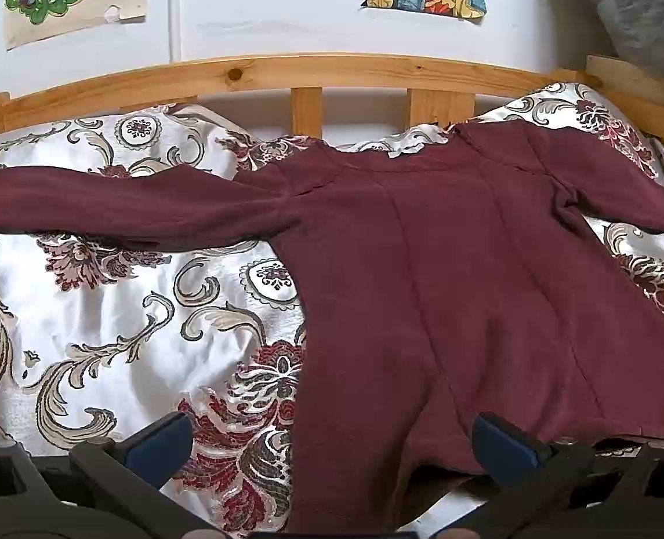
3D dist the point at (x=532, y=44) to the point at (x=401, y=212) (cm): 56
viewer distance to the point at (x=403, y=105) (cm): 67
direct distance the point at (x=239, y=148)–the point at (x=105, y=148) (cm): 19
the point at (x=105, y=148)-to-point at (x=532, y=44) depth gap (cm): 24
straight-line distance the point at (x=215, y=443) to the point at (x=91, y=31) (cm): 65
